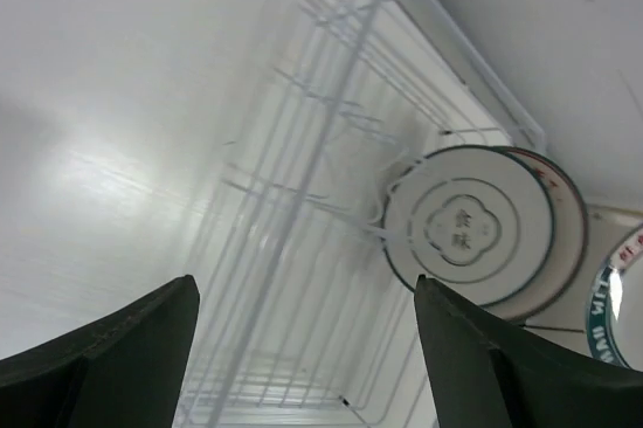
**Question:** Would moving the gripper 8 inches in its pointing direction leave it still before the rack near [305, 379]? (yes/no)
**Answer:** No

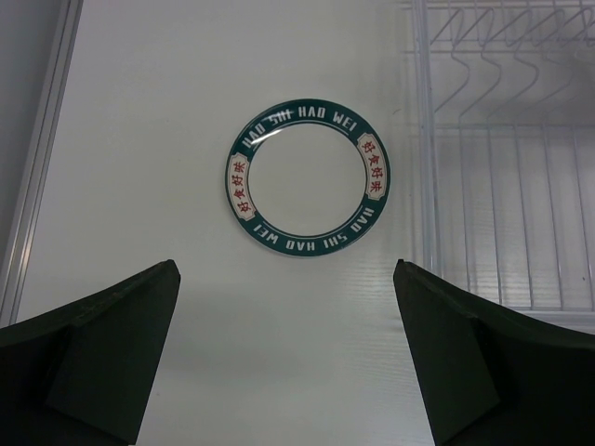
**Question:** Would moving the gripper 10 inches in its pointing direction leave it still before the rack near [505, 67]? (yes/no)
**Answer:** Yes

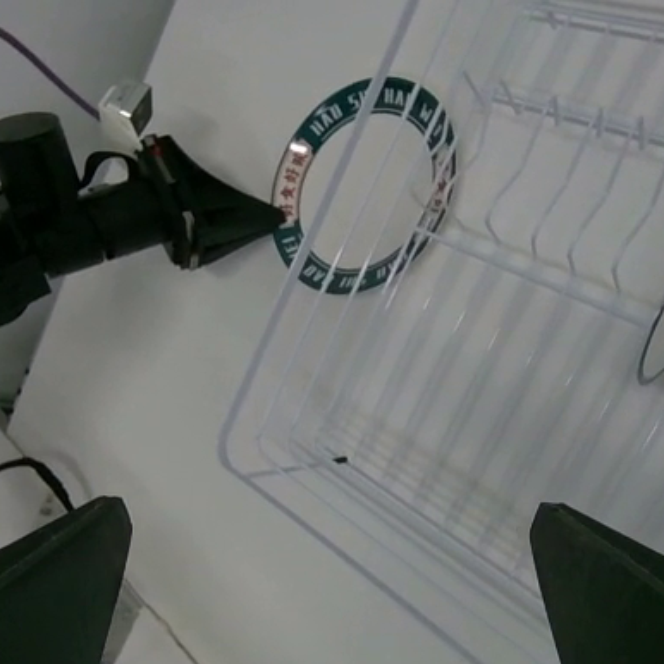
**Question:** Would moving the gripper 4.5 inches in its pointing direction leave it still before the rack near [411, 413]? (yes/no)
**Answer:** Yes

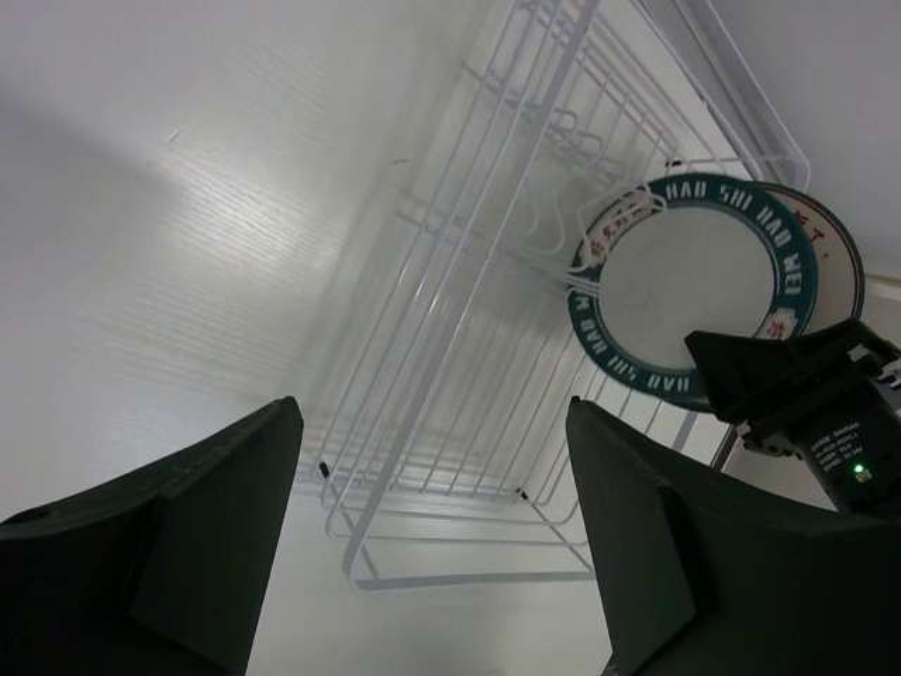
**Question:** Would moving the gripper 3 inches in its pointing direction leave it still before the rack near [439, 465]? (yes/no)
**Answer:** Yes

